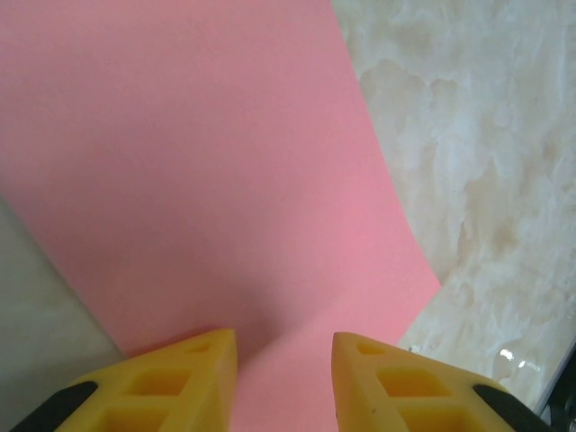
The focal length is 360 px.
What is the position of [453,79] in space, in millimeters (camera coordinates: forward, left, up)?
(142, -69, 56)

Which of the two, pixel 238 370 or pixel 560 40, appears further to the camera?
pixel 560 40

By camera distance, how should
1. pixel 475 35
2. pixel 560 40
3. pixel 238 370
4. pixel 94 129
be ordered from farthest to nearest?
pixel 560 40
pixel 475 35
pixel 238 370
pixel 94 129

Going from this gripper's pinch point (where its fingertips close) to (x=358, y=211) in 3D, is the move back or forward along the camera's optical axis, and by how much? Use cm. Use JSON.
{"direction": "forward", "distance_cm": 2.5}

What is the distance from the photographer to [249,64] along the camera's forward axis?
0.089m

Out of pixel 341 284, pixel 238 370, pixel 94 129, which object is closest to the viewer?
pixel 94 129

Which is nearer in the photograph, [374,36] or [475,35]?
[374,36]

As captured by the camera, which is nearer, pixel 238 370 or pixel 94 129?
pixel 94 129

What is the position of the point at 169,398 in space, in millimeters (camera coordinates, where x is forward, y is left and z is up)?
(59, 19, -30)

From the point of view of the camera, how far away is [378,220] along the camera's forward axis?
0.412 ft

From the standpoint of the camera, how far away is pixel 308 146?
10.3 cm

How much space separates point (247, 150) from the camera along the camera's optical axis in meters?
0.092

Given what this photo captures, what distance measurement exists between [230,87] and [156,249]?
43 millimetres

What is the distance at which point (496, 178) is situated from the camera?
0.572 feet

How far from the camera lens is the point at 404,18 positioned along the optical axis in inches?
4.75

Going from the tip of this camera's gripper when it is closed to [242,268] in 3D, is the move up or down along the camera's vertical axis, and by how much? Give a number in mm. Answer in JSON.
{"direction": "up", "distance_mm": 21}

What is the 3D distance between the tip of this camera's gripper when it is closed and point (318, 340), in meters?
0.025

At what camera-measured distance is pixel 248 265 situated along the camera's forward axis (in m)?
0.096

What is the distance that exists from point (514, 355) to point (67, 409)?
24.8 centimetres

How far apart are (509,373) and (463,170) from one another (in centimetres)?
14.8

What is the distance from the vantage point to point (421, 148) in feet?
0.444

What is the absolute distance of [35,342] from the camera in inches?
2.74

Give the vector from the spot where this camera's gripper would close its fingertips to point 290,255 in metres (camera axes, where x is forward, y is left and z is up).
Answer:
(0.011, -0.002, 0.024)

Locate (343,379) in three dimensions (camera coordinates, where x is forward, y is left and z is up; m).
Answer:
(0.081, -0.014, -0.037)

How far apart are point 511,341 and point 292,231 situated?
18.8 centimetres

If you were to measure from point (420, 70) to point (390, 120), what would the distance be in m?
0.025

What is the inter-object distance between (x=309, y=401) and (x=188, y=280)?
0.063 metres
